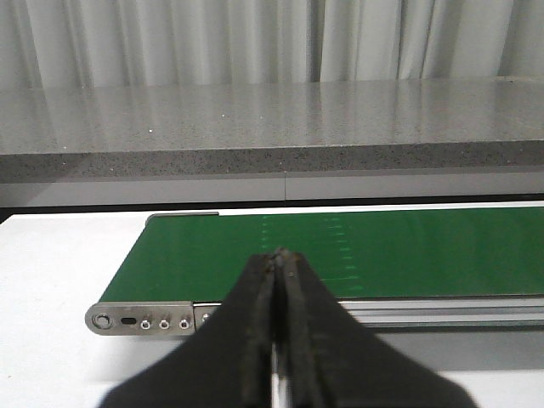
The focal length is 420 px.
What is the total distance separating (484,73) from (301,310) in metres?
1.301

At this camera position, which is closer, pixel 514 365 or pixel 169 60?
pixel 514 365

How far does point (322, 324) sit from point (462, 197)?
0.619m

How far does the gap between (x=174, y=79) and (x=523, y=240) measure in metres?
1.020

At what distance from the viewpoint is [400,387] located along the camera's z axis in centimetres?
5.9

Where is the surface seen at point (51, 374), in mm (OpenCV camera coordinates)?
(-181, 155, 343)

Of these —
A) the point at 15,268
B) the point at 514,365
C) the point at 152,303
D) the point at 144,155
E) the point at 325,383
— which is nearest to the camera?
the point at 325,383

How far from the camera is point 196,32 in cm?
112.7

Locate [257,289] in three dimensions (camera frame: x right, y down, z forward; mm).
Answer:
(-3, 24, 97)

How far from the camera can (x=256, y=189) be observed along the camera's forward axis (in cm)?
62.7

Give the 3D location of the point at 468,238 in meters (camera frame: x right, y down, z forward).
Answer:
(0.182, 0.049, 0.390)

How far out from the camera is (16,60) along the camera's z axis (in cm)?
112.1

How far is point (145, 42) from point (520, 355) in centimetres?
107.5

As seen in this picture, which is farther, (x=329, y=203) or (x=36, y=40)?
(x=36, y=40)

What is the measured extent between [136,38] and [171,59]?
10.2cm

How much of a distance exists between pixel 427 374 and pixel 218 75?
119.7 cm

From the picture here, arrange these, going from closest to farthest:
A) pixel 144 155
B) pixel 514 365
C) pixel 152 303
pixel 152 303, pixel 514 365, pixel 144 155

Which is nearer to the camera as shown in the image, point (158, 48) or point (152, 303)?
point (152, 303)

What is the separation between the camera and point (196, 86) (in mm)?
1153

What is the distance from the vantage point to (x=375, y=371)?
0.063m

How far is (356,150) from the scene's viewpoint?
0.590 m

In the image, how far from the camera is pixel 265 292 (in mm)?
96

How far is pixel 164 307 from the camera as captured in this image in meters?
0.309
